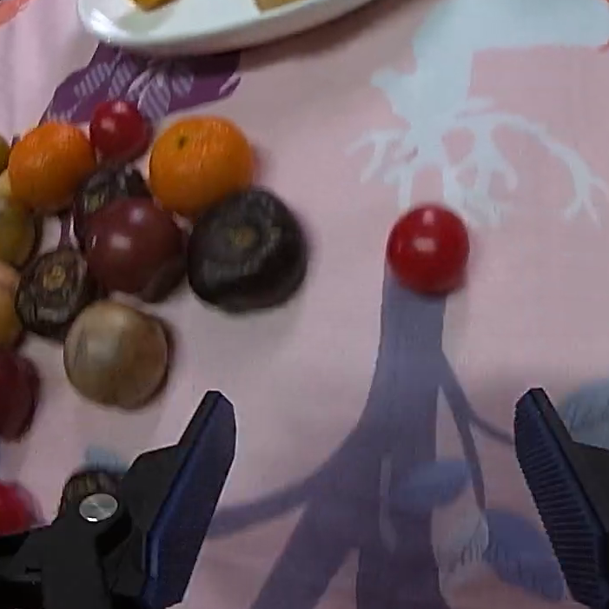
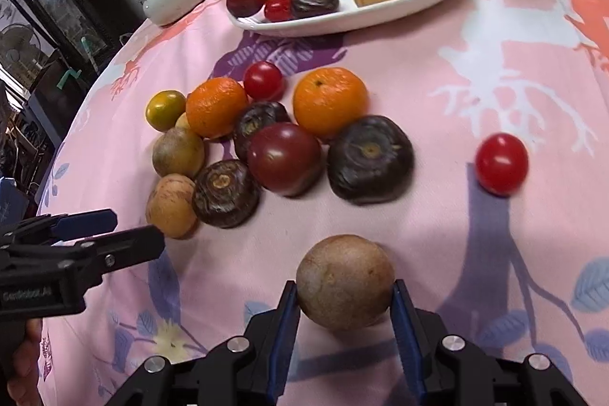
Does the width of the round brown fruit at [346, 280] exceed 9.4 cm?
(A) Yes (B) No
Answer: (B) No
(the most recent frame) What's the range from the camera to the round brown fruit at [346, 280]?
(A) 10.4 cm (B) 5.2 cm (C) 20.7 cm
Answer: (A) 10.4 cm
